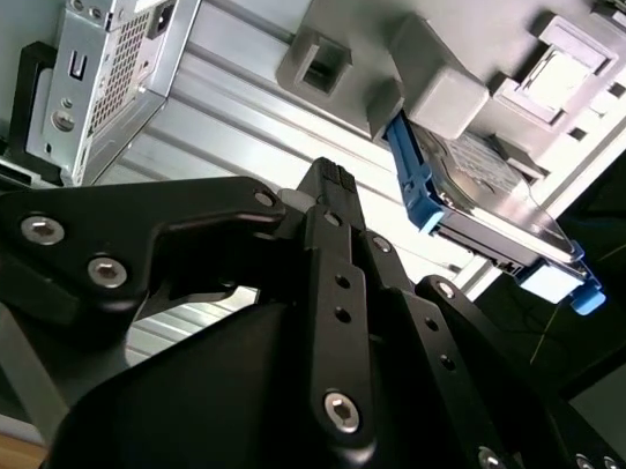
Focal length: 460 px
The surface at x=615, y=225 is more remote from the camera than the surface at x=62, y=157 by 117.8 cm.
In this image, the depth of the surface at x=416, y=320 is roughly 9.5 cm.
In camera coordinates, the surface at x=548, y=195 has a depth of 39.9 cm.
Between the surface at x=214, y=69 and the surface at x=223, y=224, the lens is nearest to the surface at x=223, y=224.
